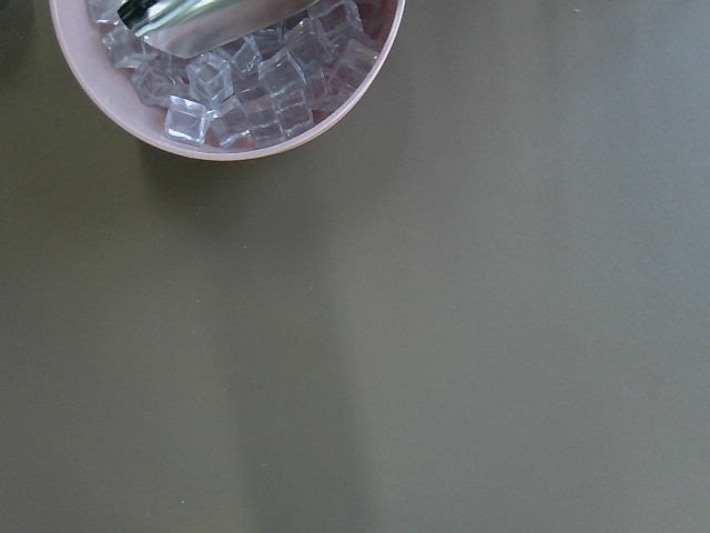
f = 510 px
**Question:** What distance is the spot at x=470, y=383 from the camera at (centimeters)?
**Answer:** 37.0

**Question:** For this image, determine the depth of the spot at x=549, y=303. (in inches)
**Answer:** 14.3

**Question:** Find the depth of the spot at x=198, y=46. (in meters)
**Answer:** 0.302

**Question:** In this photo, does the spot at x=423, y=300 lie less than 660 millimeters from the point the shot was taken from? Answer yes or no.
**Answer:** Yes.

